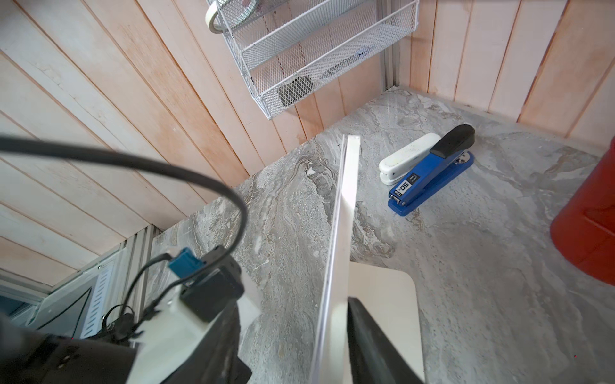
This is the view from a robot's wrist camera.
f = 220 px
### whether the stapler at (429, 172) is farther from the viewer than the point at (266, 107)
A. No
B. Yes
A.

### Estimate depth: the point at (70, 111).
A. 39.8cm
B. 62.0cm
A.

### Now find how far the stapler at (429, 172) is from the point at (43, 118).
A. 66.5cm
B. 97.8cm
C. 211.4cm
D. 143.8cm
A.

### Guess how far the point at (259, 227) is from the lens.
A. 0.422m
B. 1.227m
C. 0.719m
A.

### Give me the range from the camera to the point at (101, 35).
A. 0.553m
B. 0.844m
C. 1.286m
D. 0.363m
D.

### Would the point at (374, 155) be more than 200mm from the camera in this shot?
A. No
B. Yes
B.

